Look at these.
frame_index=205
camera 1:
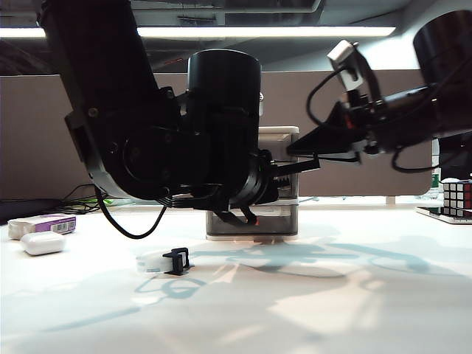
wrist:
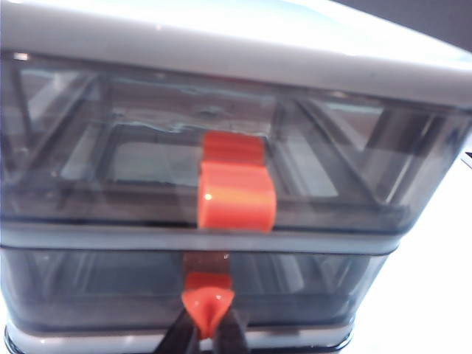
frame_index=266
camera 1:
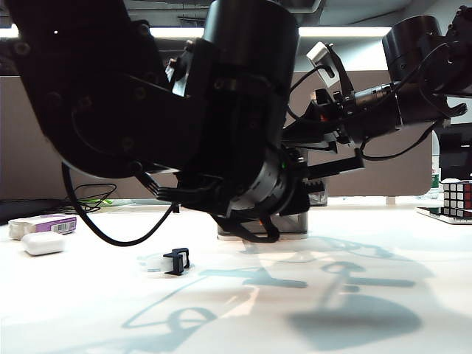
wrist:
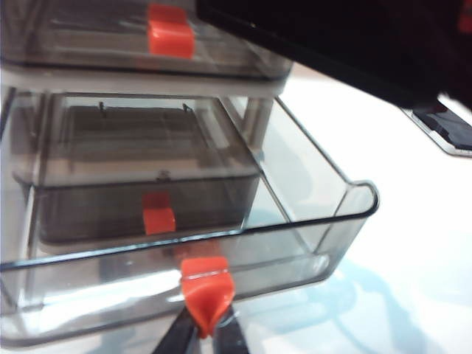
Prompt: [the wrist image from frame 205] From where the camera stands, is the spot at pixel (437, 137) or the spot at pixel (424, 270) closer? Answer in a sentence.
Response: Of the spot at pixel (437, 137) and the spot at pixel (424, 270), the lower depth value goes to the spot at pixel (437, 137).

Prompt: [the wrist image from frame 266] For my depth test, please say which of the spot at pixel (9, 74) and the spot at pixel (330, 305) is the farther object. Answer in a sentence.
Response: Comparing how far the spot at pixel (9, 74) and the spot at pixel (330, 305) are from the camera, the farther is the spot at pixel (330, 305).

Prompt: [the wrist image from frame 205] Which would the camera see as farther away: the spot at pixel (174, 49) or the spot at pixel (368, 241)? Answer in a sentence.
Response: Of the spot at pixel (174, 49) and the spot at pixel (368, 241), the one sitting further away is the spot at pixel (368, 241).

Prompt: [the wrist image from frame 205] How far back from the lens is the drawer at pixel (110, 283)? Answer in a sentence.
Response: Looking through the camera, the drawer at pixel (110, 283) is about 4.0 inches away.

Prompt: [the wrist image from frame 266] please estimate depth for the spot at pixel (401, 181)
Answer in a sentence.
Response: The spot at pixel (401, 181) has a depth from the camera of 12.2 inches.

